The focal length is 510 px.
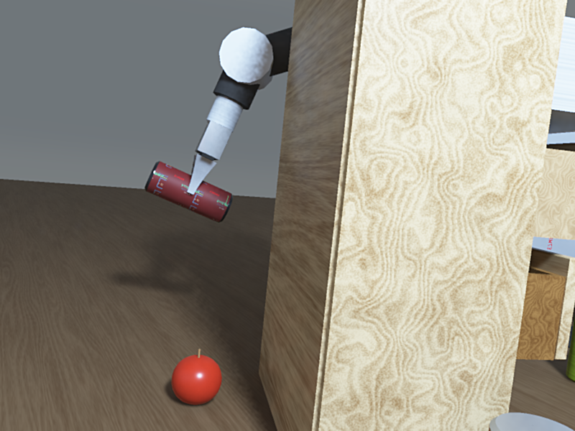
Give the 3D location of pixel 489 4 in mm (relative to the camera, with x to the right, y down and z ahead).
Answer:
(168, -175, 421)

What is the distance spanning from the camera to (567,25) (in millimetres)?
464

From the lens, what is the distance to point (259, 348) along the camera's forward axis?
835 millimetres

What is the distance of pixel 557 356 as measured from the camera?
0.496 meters

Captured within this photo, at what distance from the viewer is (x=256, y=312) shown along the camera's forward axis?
1.047 metres

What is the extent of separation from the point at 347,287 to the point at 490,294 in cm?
13.3

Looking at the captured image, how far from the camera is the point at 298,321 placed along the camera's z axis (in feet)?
1.705

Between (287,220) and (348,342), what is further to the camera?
(287,220)

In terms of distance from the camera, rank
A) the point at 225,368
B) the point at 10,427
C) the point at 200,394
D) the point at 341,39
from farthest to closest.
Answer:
the point at 225,368 → the point at 200,394 → the point at 10,427 → the point at 341,39

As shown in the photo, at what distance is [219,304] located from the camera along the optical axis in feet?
3.538

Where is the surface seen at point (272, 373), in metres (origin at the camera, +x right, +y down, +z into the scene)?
(-0.019, 0.198, 0.636)

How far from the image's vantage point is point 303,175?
1.810 feet

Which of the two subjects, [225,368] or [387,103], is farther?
[225,368]

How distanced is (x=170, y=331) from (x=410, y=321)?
0.546 metres

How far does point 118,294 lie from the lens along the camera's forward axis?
3.520 feet

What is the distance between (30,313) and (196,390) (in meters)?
0.460

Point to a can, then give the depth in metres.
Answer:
[177,193], 0.794 metres

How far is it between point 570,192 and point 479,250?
12.1 centimetres
